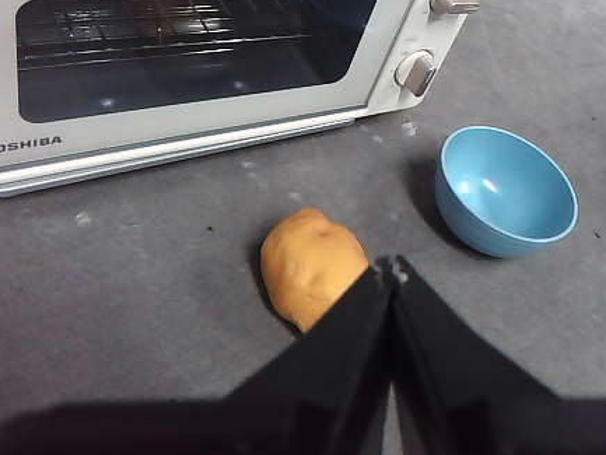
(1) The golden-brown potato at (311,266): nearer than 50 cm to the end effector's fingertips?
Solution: yes
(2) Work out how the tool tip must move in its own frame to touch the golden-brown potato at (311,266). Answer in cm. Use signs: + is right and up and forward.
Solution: (-4.9, -13.5, 23.8)
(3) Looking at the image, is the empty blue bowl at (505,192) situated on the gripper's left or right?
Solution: right
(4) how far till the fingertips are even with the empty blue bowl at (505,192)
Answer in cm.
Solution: 40.7
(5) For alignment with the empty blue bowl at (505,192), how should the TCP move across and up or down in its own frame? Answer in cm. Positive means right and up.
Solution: (10.2, -16.1)
